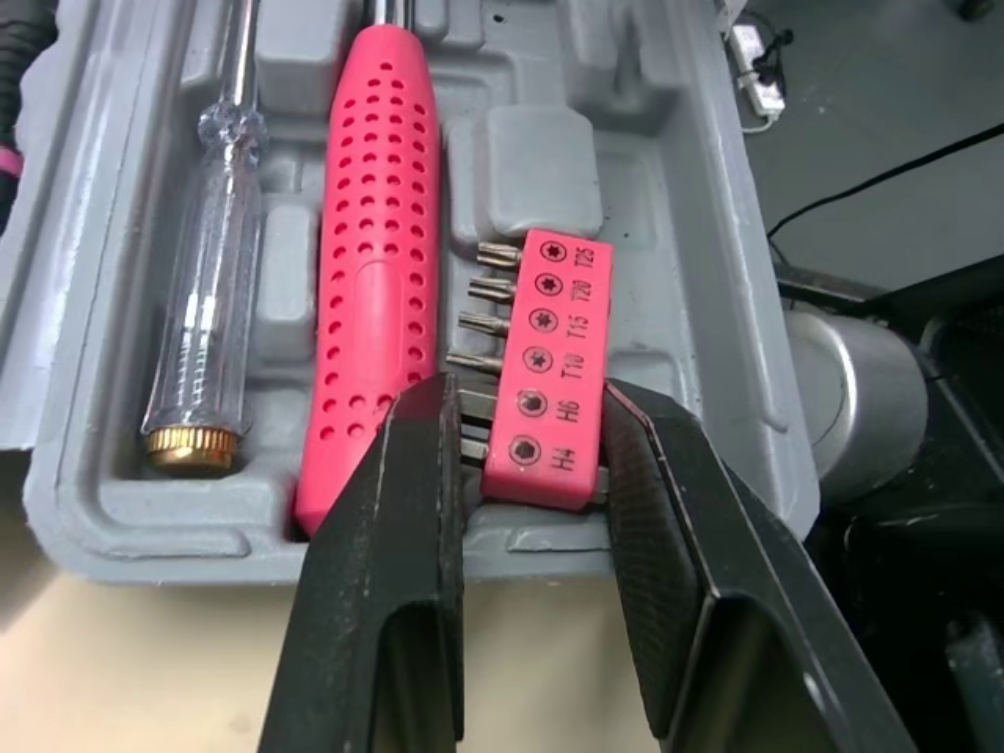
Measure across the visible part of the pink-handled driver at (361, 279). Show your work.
Real size ≈ 2.0 cm
Edge pixels: (319, 275), (436, 286)
Size in the image = √((436 − 319)² + (286 − 275)²) = 118 px
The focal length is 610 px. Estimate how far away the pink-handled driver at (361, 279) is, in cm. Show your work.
Distance = focal length × real size ÷ size in the image = 610 × 2.0 ÷ 118 = 10.3 cm
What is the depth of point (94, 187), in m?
0.10
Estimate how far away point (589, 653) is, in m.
0.10
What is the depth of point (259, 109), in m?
0.12
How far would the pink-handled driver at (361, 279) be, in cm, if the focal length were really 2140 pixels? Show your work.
Distance = focal length × real size ÷ size in the image = 2140 × 2.0 ÷ 118 = 36.3 cm
